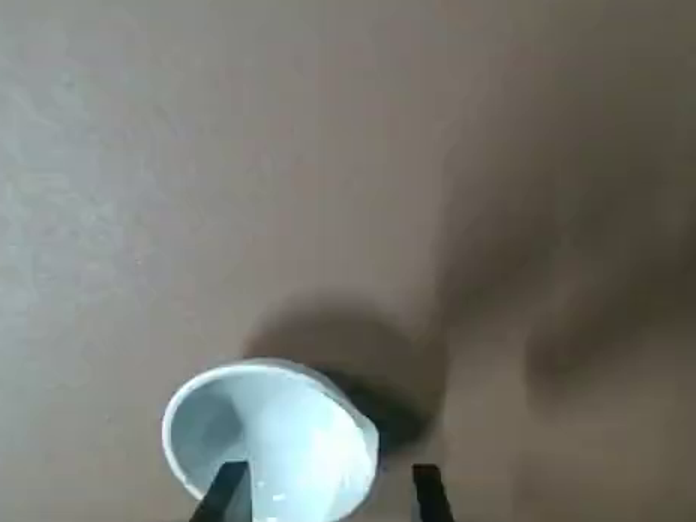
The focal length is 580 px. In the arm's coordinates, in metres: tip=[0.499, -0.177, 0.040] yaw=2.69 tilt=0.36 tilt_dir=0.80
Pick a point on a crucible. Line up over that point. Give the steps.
Crucible: at (309, 449)
Where the gripper would land: (343, 442)
Offset right in the image ~ -0.012 m
Offset up in the image ~ -0.009 m
Image right, in the arm's axes = (cos(yaw), sin(yaw)) = (cos(2.69), sin(2.69)) = (-0.900, 0.436)
Image up, in the arm's axes = (-sin(yaw), cos(yaw)) = (-0.436, -0.900)
Move = offset right * image right + offset up * image up = -0.012 * (-0.900, 0.436) + (-0.009) * (-0.436, -0.900) = (0.015, 0.003) m
Goal = tip + move = (0.499, -0.177) + (0.015, 0.003) = (0.514, -0.174) m
Length of the move = sqrt(0.015**2 + 0.003**2) = 0.015 m
Lined up to begin with (within 0.02 m)? 0.015 < 0.02, so yes
